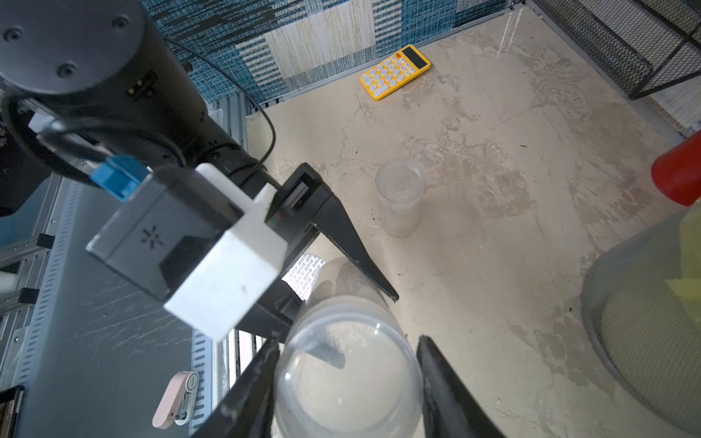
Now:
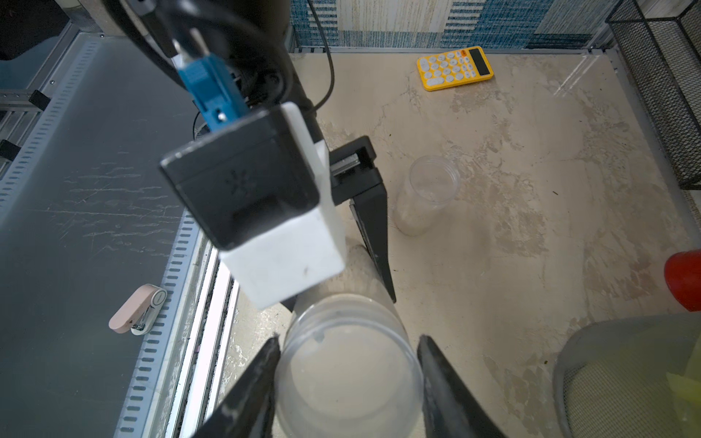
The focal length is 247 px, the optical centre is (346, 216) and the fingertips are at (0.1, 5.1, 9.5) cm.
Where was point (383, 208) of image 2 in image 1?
[343, 217]
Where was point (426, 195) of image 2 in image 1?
[403, 195]
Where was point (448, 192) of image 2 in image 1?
[418, 186]
